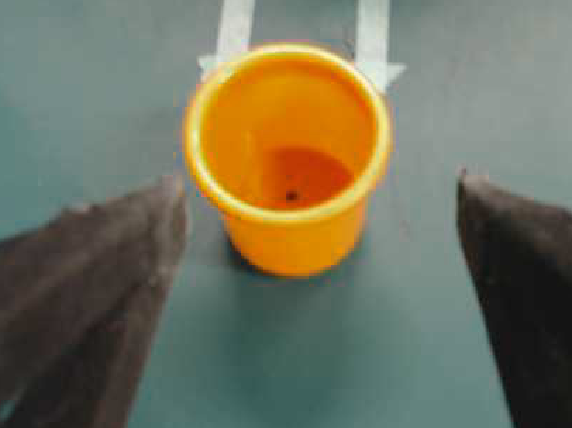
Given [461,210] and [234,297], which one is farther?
[234,297]

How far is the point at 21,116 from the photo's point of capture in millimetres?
324

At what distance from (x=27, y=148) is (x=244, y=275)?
3.62 inches

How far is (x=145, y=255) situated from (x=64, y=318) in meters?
0.033

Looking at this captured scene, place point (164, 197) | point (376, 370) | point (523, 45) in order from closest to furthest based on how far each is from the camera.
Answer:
point (164, 197)
point (376, 370)
point (523, 45)

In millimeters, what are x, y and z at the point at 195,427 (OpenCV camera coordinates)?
(-27, 64, 272)

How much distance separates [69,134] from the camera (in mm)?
320

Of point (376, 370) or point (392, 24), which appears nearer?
point (376, 370)

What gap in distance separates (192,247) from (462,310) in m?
0.090

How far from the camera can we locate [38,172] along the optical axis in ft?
1.028

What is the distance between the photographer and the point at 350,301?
288 millimetres

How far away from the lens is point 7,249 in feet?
0.395

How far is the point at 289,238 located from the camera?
0.258 metres

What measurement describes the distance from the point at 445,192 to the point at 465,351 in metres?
0.056

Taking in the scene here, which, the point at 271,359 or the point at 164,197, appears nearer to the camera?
the point at 164,197

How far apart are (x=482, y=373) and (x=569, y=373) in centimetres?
14.8

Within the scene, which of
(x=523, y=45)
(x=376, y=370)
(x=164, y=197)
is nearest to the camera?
(x=164, y=197)

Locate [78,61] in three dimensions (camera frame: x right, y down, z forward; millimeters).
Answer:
(-77, -57, 334)

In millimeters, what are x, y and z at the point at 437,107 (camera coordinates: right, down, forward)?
(55, -38, 320)

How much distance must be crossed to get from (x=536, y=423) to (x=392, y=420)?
0.482 feet

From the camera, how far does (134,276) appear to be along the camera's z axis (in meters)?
0.139

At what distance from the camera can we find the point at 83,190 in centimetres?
30.9

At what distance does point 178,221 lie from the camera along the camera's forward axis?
0.161 m
